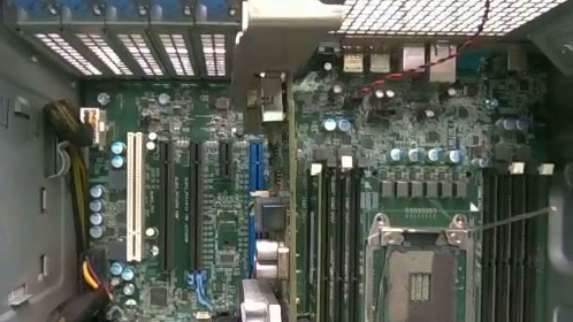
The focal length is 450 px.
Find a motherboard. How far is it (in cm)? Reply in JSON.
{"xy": [418, 190], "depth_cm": 31.2}
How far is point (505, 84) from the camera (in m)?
0.316
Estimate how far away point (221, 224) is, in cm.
31.5
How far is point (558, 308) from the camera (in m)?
0.310
